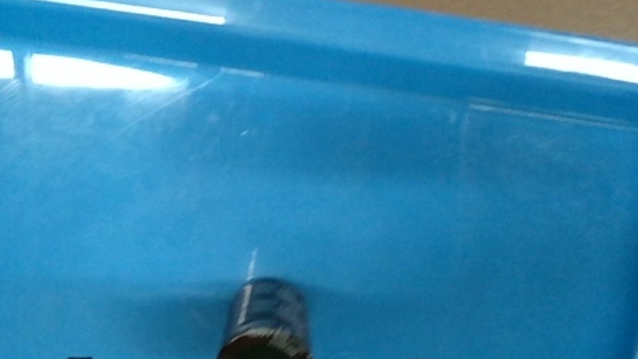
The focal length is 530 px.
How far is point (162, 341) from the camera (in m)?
0.207
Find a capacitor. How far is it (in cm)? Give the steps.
Location: (266, 345)
Edge pixels: (220, 348), (311, 348)
Size in pixels = 311 - 220 = 91 px
Real size ~ 2.7 cm
Depth = focal length * real size / size in pixels = 530 * 2.7 / 91 = 15.7 cm
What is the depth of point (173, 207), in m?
0.198
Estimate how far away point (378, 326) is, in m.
0.207
